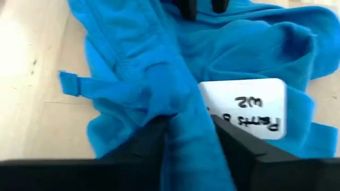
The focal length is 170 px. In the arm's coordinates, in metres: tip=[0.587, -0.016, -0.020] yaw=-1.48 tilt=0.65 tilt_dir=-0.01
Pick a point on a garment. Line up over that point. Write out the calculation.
Garment: at (177, 113)
Going straight down, the gripper lands at: (186, 125)
Offset right in the image ≈ -0.008 m
Offset up in the image ≈ 0.004 m
Image right, in the arm's axes = (cos(yaw), sin(yaw)) = (cos(-1.48), sin(-1.48)) = (0.091, -0.996)
Image up, in the arm's axes = (-sin(yaw), cos(yaw)) = (0.996, 0.091)
Move = offset right × image right + offset up × image up = -0.008 × (0.091, -0.996) + 0.004 × (0.996, 0.091) = (0.003, 0.008) m
New position = tip + move = (0.587, -0.016) + (0.003, 0.008) = (0.590, -0.008) m
Distance to move = √(0.003² + 0.008²) = 0.009 m
Lined up to begin with (within 0.02 m)? 0.009 < 0.02, so yes
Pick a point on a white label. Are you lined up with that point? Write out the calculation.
White label: at (249, 109)
Going straight down, the gripper lands at: (186, 125)
Offset right in the image ≈ 0.032 m
Offset up in the image ≈ 0.006 m
Image right, in the arm's axes = (cos(yaw), sin(yaw)) = (cos(-1.48), sin(-1.48)) = (0.091, -0.996)
Image up, in the arm's axes = (-sin(yaw), cos(yaw)) = (0.996, 0.091)
Move = offset right × image right + offset up × image up = 0.032 × (0.091, -0.996) + 0.006 × (0.996, 0.091) = (0.009, -0.031) m
New position = tip + move = (0.587, -0.016) + (0.009, -0.031) = (0.596, -0.047) m
Distance to move = √(0.009² + (-0.031)²) = 0.032 m
Lined up (within 0.02 m)? 0.032 ≥ 0.02, so no
